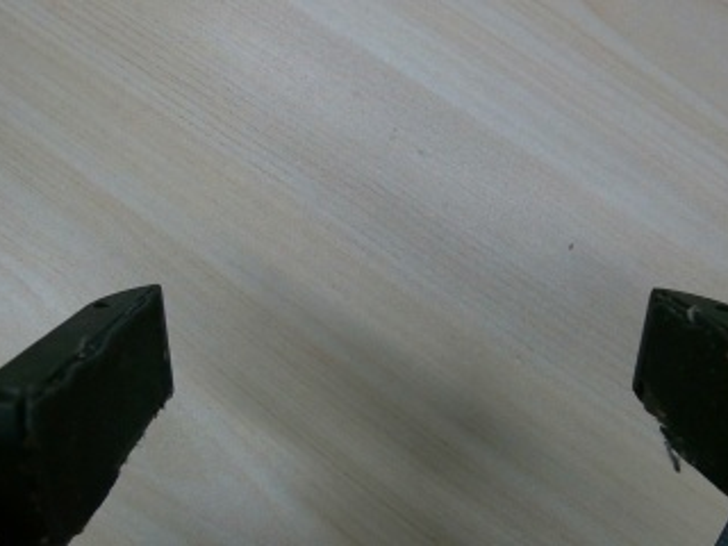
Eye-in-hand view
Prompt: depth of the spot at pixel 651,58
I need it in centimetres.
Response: 15.1 centimetres, roughly.

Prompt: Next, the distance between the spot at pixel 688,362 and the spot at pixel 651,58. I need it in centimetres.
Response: approx 11.4 centimetres

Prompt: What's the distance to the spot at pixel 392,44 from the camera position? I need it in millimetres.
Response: 151 millimetres from the camera.

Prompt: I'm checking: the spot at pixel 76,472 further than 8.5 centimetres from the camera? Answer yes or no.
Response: No

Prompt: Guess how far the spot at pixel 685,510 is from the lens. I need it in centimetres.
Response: Close to 13.0 centimetres.

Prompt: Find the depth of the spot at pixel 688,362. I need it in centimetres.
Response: The spot at pixel 688,362 sits about 7.7 centimetres away.

